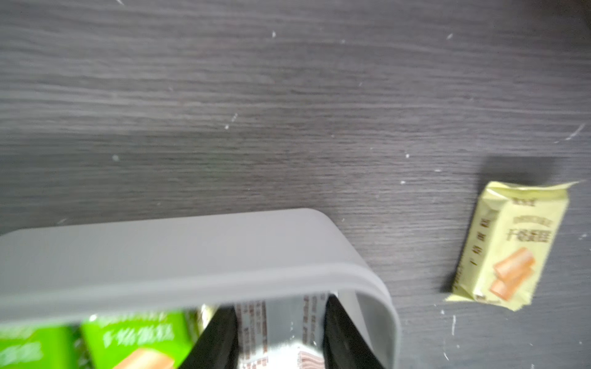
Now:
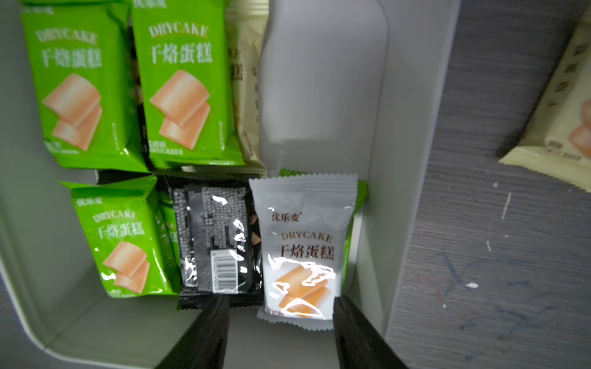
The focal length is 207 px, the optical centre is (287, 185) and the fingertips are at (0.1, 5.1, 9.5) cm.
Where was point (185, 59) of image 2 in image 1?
[143, 339]
